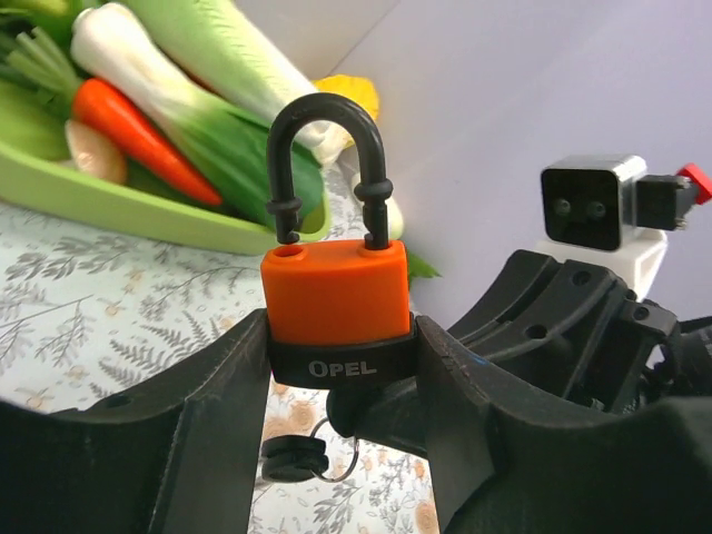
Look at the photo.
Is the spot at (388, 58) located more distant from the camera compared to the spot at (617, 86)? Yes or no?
Yes
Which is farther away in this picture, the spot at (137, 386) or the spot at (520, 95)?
The spot at (520, 95)
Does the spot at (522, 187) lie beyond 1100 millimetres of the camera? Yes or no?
No
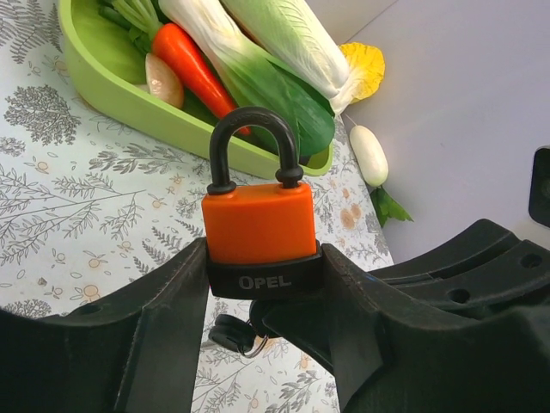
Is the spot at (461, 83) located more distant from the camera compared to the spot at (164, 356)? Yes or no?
Yes
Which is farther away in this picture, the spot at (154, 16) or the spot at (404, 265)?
The spot at (154, 16)
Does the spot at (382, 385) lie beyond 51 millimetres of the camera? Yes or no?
Yes
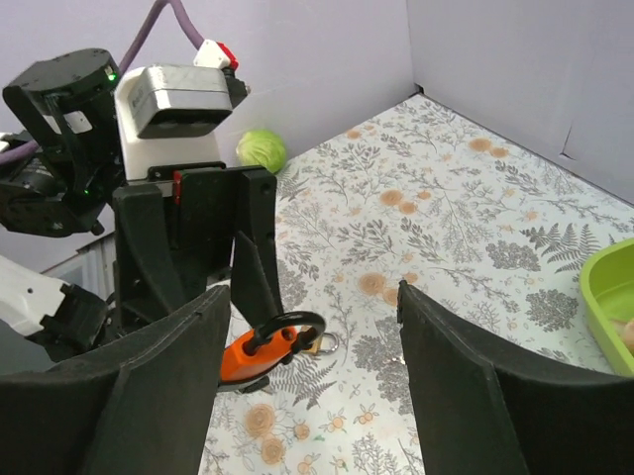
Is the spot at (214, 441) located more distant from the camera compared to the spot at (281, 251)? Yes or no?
No
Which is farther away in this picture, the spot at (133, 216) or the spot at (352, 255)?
The spot at (352, 255)
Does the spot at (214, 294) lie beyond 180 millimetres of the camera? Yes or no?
No
